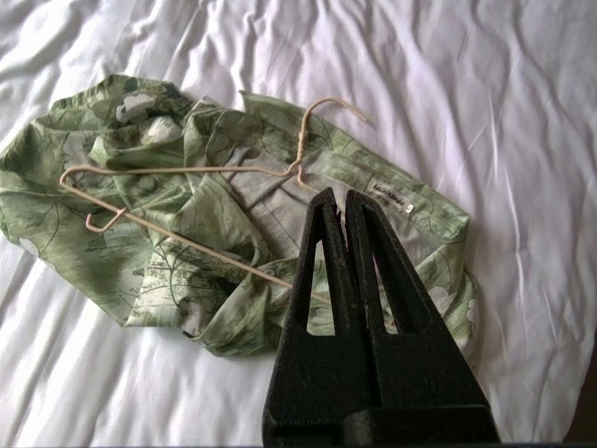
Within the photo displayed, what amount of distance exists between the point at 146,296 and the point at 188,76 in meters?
0.25

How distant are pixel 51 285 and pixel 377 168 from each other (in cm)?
36.0

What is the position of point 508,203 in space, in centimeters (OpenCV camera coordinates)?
(24.6, -2.4, 49.0)

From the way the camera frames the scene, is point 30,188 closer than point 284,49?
Yes

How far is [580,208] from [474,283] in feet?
0.57

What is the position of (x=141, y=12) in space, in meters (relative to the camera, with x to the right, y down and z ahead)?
(-0.177, -0.239, 0.481)

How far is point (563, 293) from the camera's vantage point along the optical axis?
0.48 metres

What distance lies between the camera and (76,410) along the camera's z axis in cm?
42.2

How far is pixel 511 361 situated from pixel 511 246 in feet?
0.43

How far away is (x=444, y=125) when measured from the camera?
0.50 meters

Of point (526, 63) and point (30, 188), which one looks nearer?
point (30, 188)

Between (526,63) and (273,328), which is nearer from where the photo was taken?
(273,328)

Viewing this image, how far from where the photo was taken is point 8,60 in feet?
1.51

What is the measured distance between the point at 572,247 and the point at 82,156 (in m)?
0.55

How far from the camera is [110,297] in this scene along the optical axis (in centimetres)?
41.3

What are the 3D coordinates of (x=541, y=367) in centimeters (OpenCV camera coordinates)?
(27.7, 16.4, 47.5)

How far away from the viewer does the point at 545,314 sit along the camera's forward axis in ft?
1.57

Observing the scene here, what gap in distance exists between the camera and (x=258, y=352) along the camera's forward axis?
1.454 ft

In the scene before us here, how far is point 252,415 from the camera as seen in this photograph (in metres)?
0.43

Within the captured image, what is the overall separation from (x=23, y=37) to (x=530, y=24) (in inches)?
23.61

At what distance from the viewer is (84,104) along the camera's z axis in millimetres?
443
